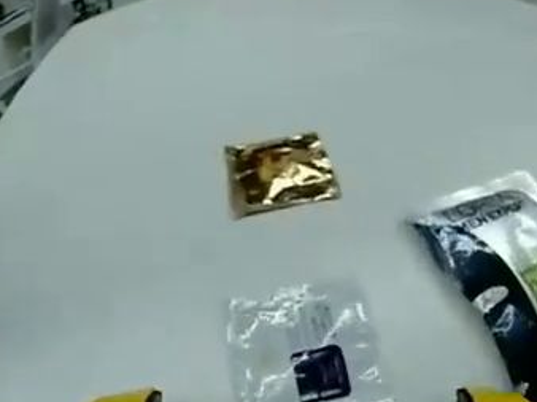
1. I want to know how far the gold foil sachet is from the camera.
0.201 m.
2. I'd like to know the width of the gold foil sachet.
0.062 m.
